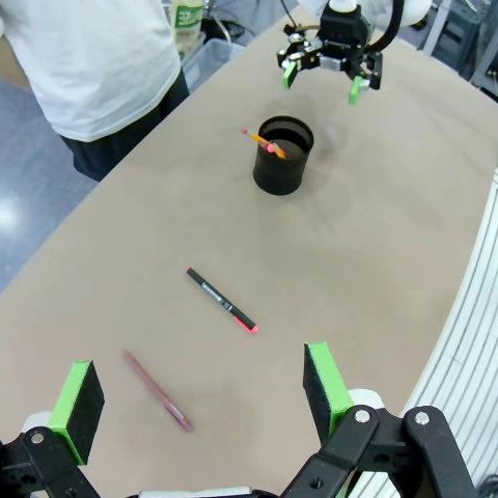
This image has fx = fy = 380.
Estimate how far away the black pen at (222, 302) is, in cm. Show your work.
Real size: about 13.5 cm
Endpoints: (187, 271), (257, 332)
Size in pixels = sqrt((257 - 187)^2 + (332 - 271)^2) = 93 px
Distance from the camera = focal length * real size / size in pixels = 380 * 13.5 / 93 = 55.2 cm
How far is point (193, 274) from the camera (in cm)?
54.8
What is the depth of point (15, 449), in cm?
9.9
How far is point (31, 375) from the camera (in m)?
0.510
